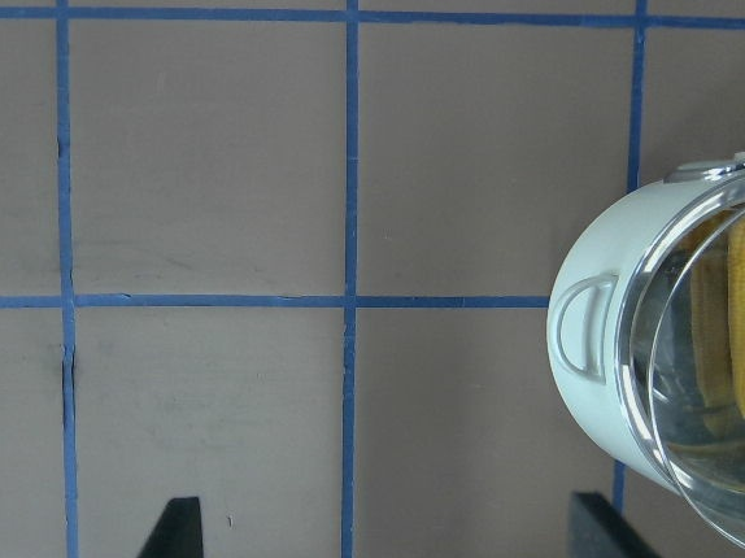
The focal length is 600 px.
- Before grasping the lid seen at [697, 352], does the gripper need to go left? True or false?
= false
